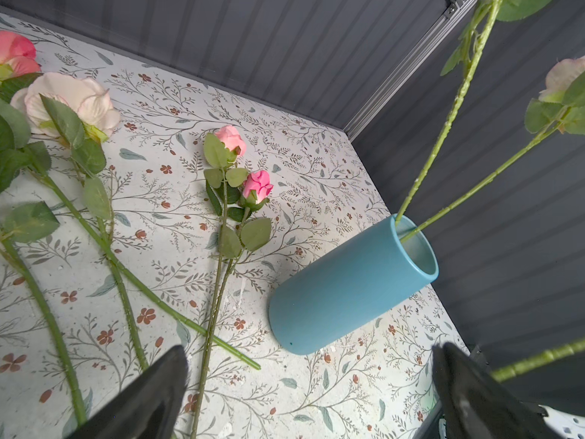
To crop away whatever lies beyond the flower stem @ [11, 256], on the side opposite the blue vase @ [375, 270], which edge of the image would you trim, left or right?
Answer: left
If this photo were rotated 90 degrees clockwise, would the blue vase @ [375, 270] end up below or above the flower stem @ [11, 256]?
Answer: below
